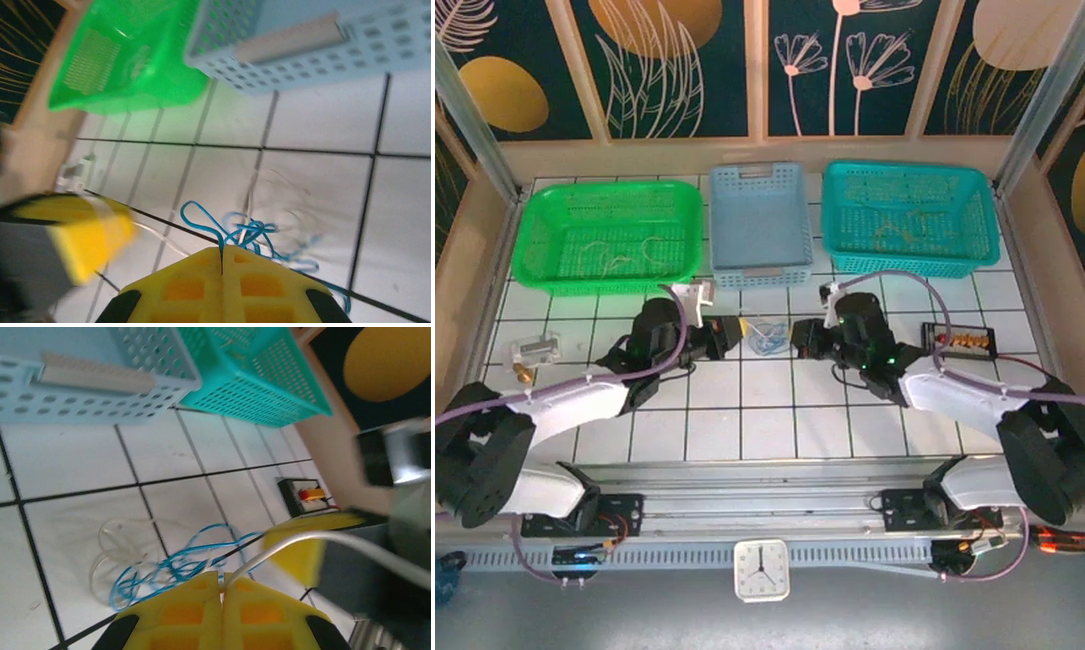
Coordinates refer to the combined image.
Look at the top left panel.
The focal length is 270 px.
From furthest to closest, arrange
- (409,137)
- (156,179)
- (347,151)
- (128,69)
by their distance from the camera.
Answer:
(128,69) > (156,179) > (347,151) > (409,137)

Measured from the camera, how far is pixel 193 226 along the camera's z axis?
0.285 meters

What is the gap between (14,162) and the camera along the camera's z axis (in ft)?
1.940

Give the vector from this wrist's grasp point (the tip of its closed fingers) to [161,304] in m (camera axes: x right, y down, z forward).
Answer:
(-0.014, -0.003, -0.034)

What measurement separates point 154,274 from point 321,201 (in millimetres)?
171

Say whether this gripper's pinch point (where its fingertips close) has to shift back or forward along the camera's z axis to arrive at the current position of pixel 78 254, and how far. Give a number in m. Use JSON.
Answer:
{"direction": "forward", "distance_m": 0.040}

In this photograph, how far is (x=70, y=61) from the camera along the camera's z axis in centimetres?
52.0

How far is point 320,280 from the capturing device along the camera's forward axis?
0.192 metres

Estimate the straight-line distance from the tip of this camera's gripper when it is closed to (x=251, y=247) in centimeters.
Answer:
15.0

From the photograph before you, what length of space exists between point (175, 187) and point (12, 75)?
0.515m

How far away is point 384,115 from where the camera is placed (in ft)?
0.658

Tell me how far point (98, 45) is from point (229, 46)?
0.451 meters

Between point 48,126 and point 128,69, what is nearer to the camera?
point 128,69

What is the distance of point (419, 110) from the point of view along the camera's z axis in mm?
187

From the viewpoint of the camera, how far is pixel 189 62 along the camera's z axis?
0.246m

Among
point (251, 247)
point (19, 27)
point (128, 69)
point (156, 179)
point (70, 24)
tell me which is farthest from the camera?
point (70, 24)

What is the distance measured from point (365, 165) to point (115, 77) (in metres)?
0.520

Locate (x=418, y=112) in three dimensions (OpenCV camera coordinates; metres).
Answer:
(0.144, -0.037, 0.187)

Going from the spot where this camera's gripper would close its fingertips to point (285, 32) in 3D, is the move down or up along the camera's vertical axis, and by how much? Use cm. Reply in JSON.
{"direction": "up", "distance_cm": 12.3}

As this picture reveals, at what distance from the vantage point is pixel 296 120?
25.0 cm

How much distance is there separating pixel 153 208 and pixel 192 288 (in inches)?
11.13

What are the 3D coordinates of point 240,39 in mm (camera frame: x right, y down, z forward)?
(29, -143, 305)

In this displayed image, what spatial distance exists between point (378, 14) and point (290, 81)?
101 mm

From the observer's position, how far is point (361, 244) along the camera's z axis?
18.3 cm

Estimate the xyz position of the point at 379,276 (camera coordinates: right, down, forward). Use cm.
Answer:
(10.6, 7.2, 17.0)

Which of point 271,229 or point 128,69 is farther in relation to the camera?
point 128,69

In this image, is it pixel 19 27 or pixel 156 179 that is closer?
pixel 156 179
